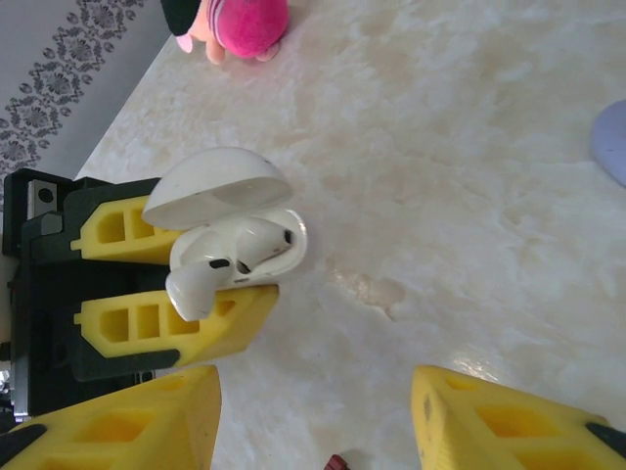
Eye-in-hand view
Which way in the image, up or down, should the robot move the white earbud at x=192, y=283 to put it at the pink soft toy at x=246, y=28?
up

If someone slid the pink soft toy at x=246, y=28 over to the white oval plastic charging case at x=218, y=188, would it travel up or down in the frame?
down

How does the white earbud at x=192, y=283 compare with the pink soft toy at x=246, y=28 in distance from the camera? Answer closer or farther.
closer

is the pink soft toy at x=246, y=28 on the right or left of the robot hand in this shot?
left

Is the white oval plastic charging case at x=218, y=188 a place that the pink soft toy at x=246, y=28 reaches by moving closer to the camera or farther from the camera?
closer

